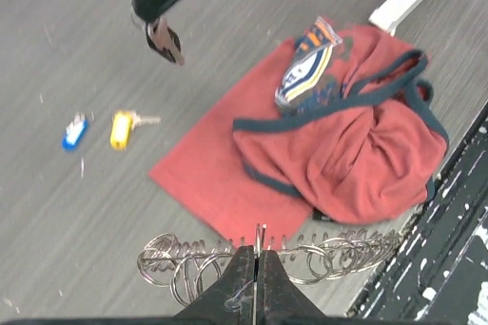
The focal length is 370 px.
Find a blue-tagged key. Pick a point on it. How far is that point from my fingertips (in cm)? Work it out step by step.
Where the fingertips would meet: at (253, 255), depth ≈ 14.9 cm
Blue-tagged key: at (78, 127), depth ≈ 49.0 cm
Ahead = object depth - fingertip depth = 49.0 - 14.9 = 34.1 cm
Right of the fingertips ≈ -23.7 cm
Down from the fingertips ≈ -12.9 cm
Straight-line distance = √(ahead² + right² + down²) = √(34.1² + (-23.7)² + (-12.9)²) = 43.5 cm
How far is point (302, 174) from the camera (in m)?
0.42
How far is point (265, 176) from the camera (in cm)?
42.4
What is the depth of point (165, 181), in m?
0.47
